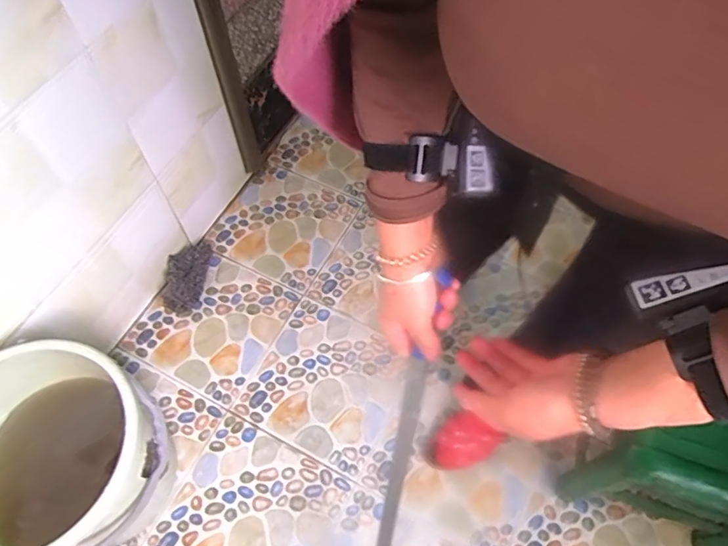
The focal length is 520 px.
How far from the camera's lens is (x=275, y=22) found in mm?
1725

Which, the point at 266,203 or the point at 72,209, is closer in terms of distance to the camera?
the point at 72,209

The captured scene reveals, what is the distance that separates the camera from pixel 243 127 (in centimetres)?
129.2

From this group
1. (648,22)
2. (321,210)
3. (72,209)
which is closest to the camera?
(648,22)

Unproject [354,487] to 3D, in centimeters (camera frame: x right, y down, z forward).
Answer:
(-1.8, 42.1, 101.4)

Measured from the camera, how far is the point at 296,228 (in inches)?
51.19

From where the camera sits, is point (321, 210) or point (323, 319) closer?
point (323, 319)

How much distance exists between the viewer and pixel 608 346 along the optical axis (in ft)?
1.788

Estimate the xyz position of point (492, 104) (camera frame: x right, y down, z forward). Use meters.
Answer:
(0.060, -0.078, 0.240)

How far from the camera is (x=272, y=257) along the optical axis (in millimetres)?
1264

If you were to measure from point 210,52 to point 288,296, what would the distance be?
1.802ft

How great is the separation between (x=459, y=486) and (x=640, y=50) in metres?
1.002

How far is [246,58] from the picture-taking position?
5.380 feet

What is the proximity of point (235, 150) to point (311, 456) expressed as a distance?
745 millimetres

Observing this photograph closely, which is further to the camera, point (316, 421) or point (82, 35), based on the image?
point (316, 421)

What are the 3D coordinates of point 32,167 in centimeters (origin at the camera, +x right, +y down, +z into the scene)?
(-49.9, -16.0, 77.9)

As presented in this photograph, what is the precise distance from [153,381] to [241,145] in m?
0.602

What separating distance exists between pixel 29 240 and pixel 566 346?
817 millimetres

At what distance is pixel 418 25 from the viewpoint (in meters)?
0.347

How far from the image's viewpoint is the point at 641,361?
1.158 ft

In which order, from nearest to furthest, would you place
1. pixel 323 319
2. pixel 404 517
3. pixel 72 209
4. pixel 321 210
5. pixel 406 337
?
pixel 406 337
pixel 72 209
pixel 404 517
pixel 323 319
pixel 321 210

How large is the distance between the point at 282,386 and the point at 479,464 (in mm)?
440

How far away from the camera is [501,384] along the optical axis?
46.6 cm
